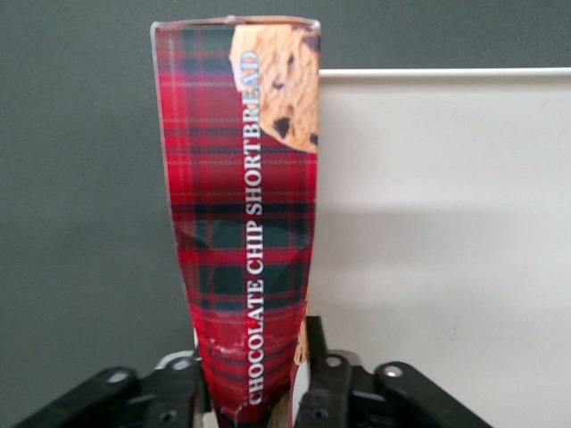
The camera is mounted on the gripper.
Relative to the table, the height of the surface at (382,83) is 0.0 cm.
